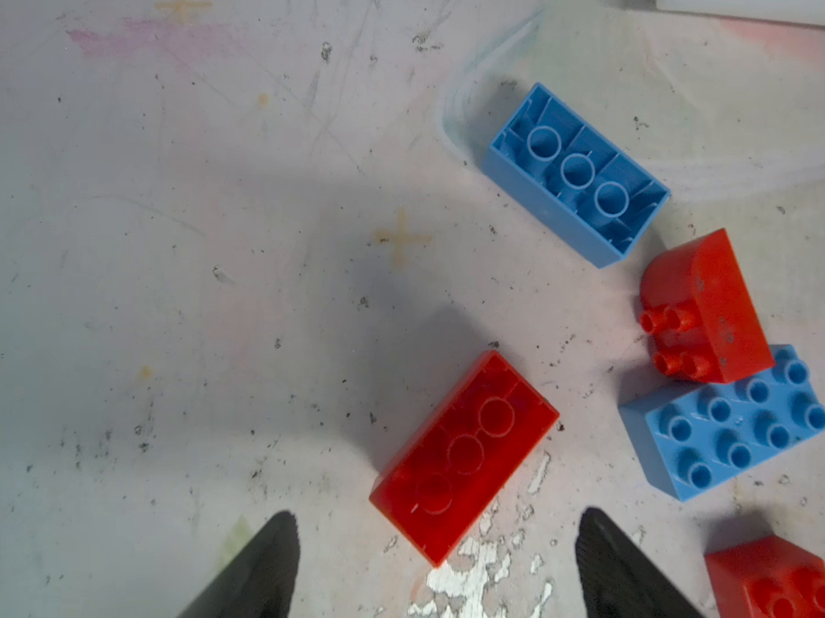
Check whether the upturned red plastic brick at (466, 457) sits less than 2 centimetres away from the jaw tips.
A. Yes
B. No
B
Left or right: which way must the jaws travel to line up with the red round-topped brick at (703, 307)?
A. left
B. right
B
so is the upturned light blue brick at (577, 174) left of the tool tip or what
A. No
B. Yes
A
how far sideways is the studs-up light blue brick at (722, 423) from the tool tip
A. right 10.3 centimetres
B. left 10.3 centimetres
A
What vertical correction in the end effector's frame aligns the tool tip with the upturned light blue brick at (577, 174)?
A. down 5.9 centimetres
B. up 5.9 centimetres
B
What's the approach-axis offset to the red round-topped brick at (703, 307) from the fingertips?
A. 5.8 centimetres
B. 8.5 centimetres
A
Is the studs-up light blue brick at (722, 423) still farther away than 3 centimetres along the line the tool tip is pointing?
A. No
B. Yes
B
